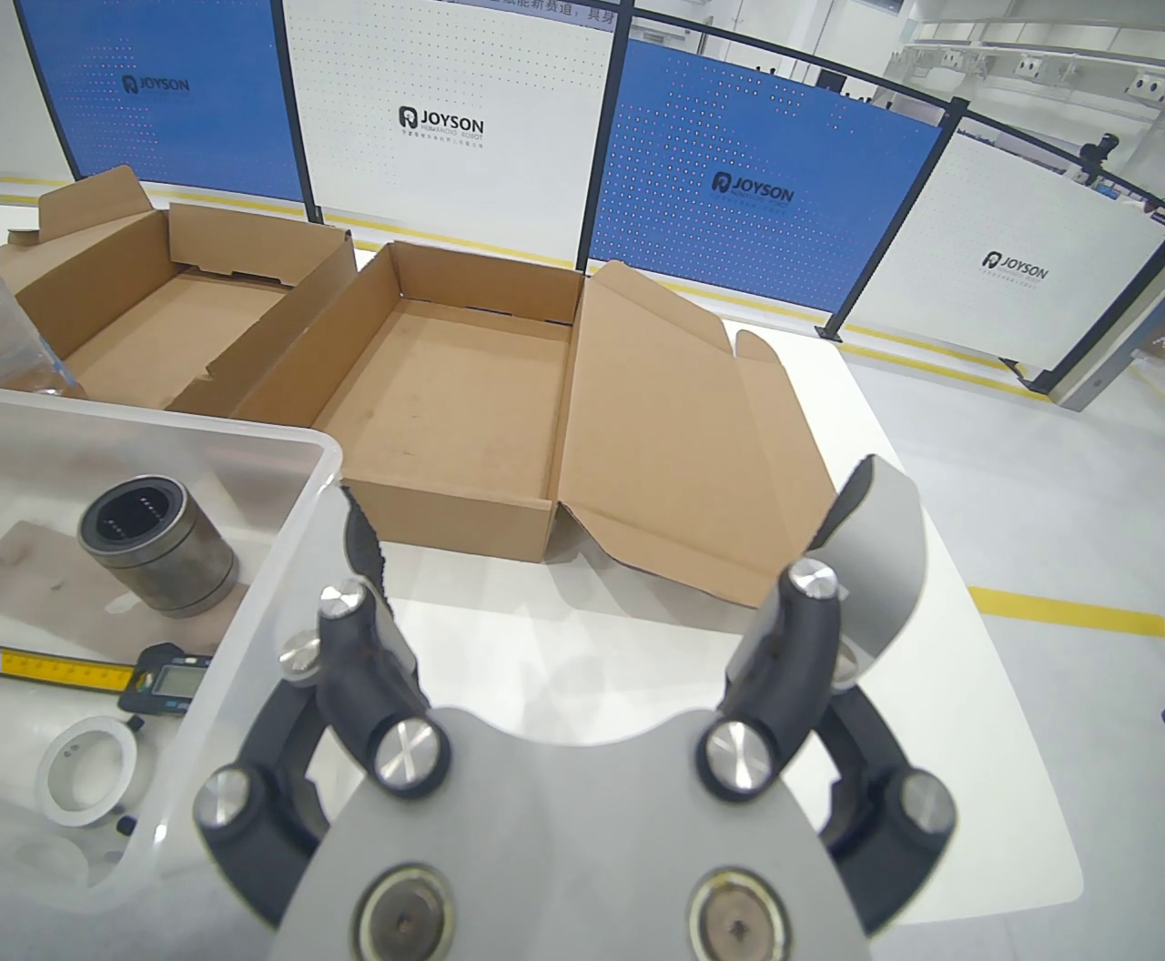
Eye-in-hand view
- deeper of the cardboard box seen at (483, 395) and the dark steel cylindrical bearing seen at (147, 531): The cardboard box
